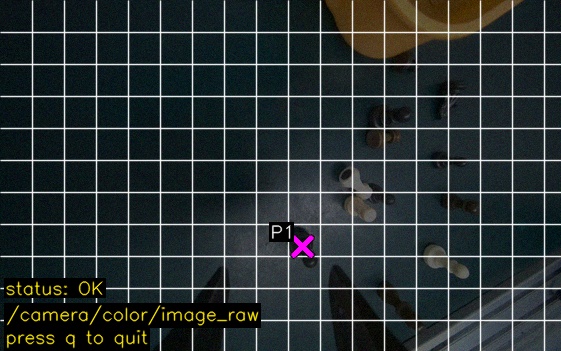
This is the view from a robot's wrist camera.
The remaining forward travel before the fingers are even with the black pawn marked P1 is 52 millimetres.
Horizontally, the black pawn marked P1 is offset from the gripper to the right.
